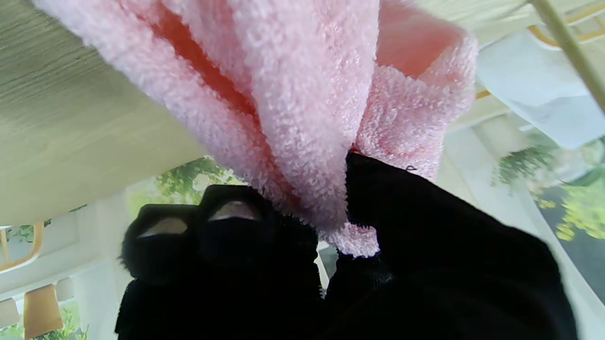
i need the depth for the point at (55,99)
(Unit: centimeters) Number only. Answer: 21.2
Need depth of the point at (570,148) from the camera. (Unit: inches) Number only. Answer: 16.5
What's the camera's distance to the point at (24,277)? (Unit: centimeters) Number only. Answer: 44.2
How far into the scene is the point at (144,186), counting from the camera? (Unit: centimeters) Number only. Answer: 46.7
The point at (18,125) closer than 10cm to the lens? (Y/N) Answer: N
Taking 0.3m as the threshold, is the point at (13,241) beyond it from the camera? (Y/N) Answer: Y
